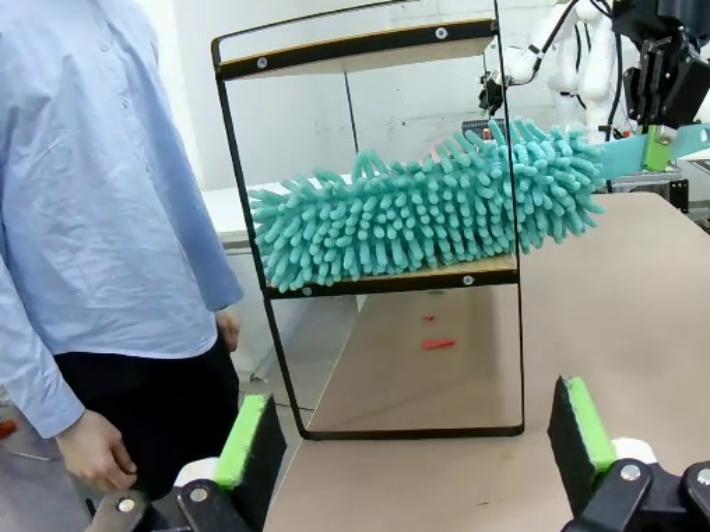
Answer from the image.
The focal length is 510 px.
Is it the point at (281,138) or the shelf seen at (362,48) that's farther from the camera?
point at (281,138)
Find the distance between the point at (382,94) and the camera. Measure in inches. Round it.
138
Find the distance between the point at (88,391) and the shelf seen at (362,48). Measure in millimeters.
536
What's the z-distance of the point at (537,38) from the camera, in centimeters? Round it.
182
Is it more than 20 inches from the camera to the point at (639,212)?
yes
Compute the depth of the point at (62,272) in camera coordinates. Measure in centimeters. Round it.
53
